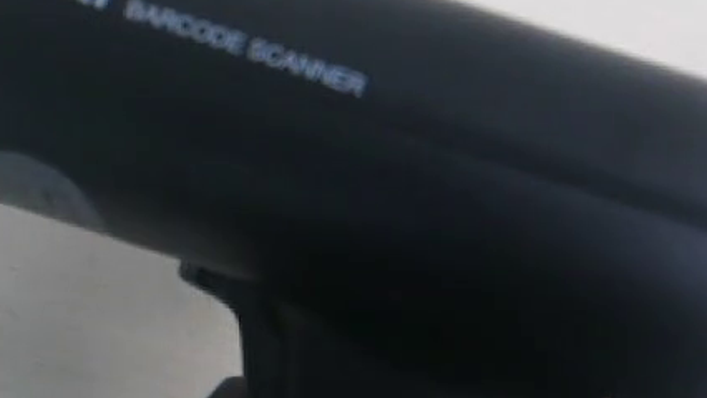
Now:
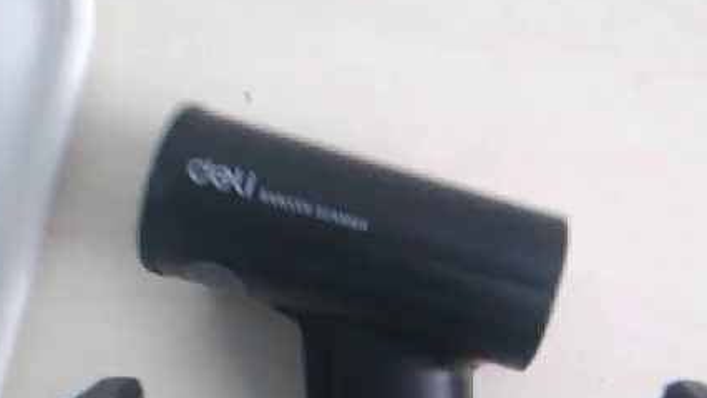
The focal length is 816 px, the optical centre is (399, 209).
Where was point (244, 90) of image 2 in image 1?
out of view
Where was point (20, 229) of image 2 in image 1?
out of view
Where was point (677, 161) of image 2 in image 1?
out of view
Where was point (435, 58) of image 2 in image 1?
out of view
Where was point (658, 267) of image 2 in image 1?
out of view
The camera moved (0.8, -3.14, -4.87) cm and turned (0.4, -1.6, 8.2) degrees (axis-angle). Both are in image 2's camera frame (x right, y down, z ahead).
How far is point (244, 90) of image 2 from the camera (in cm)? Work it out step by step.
In image 1: out of view, so can't triangulate
Depth by eye ≈ 24.7 cm
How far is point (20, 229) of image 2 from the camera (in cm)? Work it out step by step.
In image 1: out of view, so can't triangulate
Depth by eye ≈ 24.0 cm
